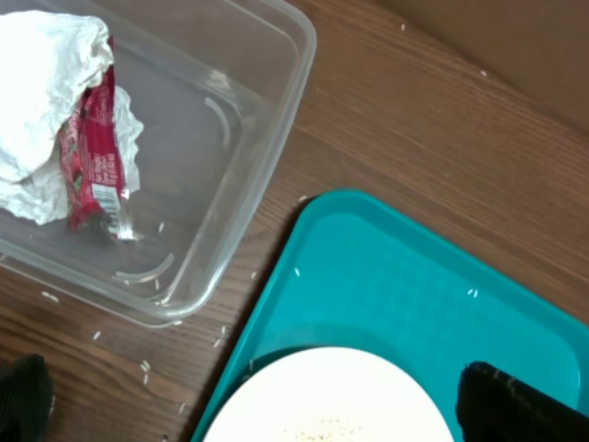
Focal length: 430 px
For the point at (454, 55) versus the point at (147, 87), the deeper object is the point at (454, 55).
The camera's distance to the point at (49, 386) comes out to 93 millimeters.
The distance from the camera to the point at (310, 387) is 285 millimeters.
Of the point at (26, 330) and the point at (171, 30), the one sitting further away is the point at (171, 30).
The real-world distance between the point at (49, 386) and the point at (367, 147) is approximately 315 millimeters.
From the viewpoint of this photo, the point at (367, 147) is 368 millimeters away.
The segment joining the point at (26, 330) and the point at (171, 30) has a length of 225 millimeters.
